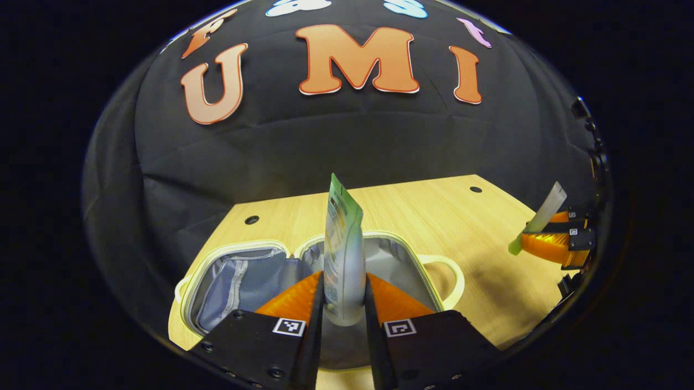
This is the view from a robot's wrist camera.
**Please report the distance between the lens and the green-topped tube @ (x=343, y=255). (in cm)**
10.4

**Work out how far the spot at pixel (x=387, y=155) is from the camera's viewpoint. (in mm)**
610

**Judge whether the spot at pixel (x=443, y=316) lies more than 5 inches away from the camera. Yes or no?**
no

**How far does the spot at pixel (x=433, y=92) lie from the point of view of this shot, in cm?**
46.8

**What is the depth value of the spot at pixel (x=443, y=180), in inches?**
28.2

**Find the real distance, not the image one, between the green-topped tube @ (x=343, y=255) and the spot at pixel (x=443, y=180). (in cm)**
76.2

